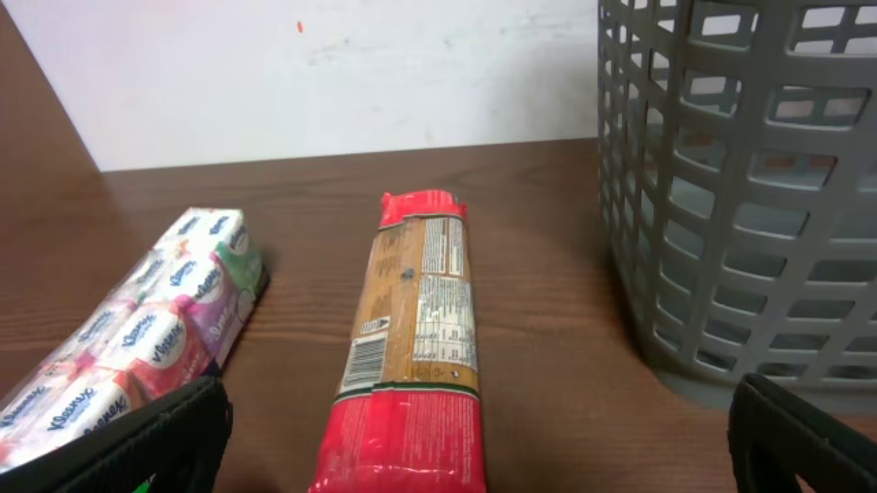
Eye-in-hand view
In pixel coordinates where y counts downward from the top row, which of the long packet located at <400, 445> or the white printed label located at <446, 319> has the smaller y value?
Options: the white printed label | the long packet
the white printed label
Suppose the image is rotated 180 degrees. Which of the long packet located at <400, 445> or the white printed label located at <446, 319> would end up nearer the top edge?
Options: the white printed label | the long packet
the long packet
